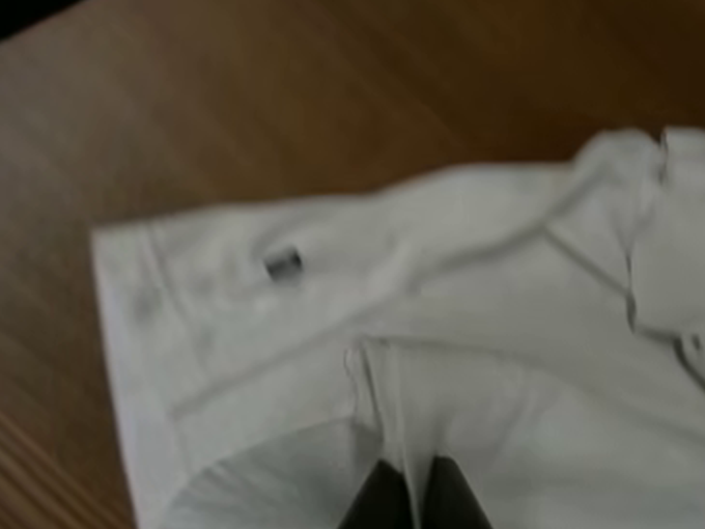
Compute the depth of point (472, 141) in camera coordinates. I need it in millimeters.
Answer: Its depth is about 356 millimeters.
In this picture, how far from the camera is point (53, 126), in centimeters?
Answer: Around 29.8 centimeters.
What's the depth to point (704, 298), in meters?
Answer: It's about 0.356 meters away.
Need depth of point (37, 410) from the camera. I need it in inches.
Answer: 11.0 inches.
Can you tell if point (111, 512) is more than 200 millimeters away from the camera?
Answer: Yep
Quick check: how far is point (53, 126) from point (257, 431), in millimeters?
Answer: roughly 166 millimeters
